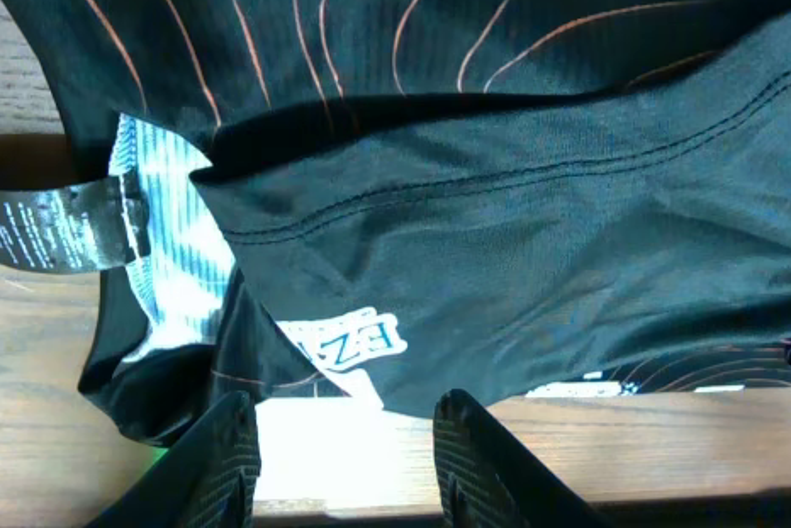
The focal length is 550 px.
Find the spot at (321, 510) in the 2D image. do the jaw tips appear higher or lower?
higher
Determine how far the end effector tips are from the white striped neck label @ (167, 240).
8.2 cm
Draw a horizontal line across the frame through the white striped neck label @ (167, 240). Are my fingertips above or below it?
below
